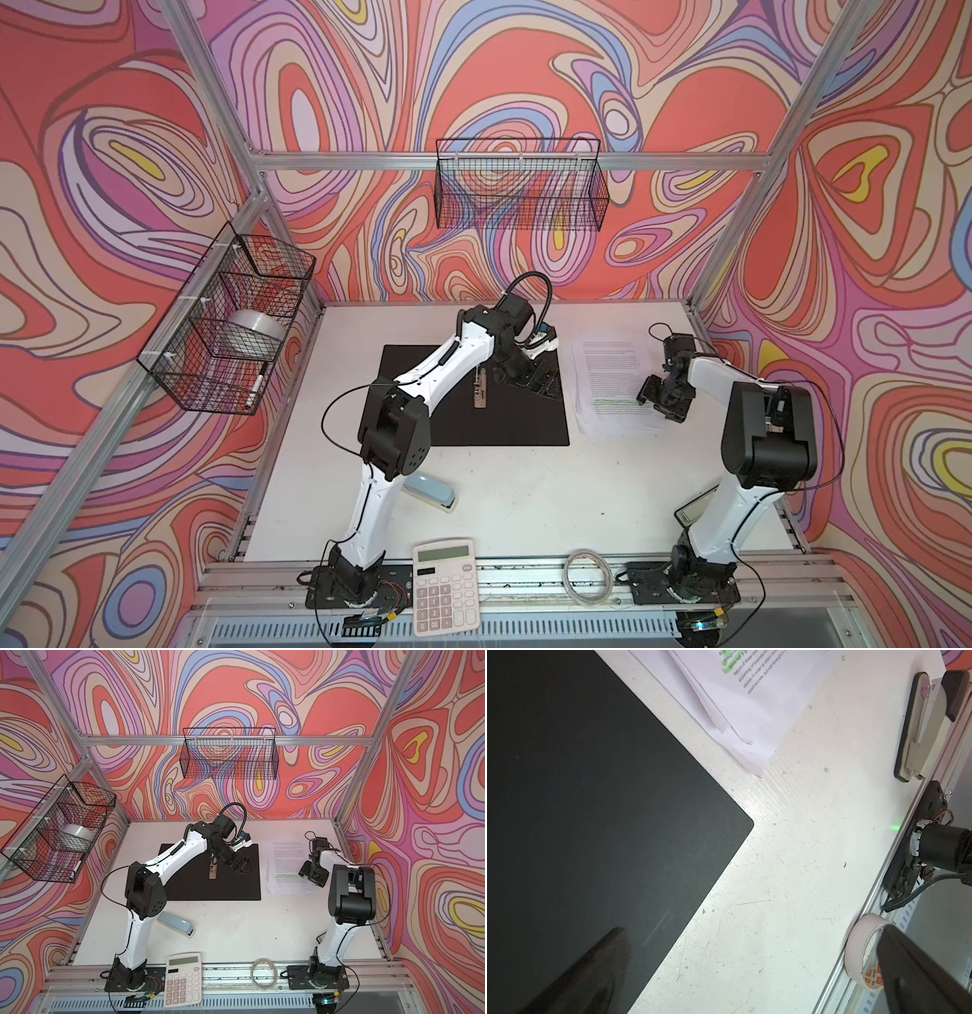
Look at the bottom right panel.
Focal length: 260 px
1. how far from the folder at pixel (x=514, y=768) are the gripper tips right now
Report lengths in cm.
16.9 centimeters
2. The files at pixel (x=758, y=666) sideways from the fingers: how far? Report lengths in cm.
right: 1.2 centimeters
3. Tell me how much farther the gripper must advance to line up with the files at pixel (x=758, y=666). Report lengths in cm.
20.9 centimeters
